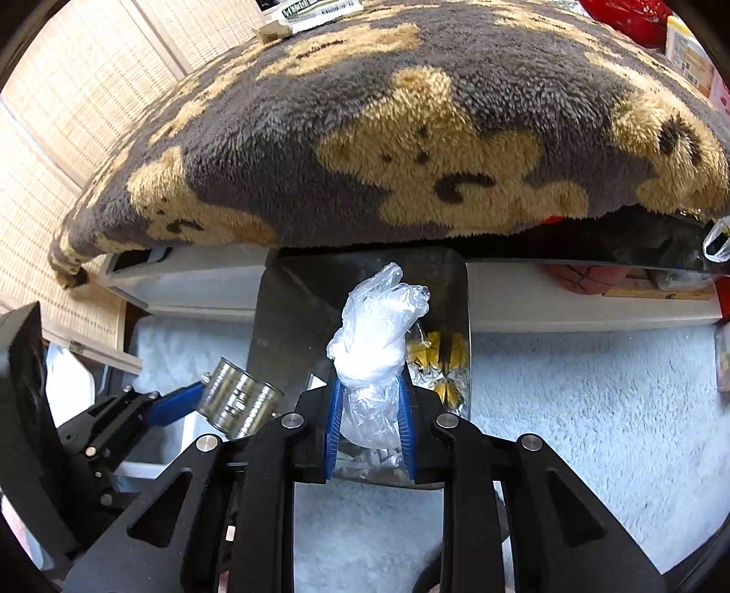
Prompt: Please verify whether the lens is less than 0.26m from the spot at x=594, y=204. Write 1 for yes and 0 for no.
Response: 1

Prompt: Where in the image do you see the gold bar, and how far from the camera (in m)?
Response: This photo doesn't show any gold bar.

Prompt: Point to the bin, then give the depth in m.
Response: x=283, y=319, 0.25m

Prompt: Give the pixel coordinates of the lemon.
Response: I can't spot any lemon.

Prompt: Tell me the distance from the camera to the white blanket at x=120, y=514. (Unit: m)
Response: I can't answer that: there isn't a white blanket in the photo.

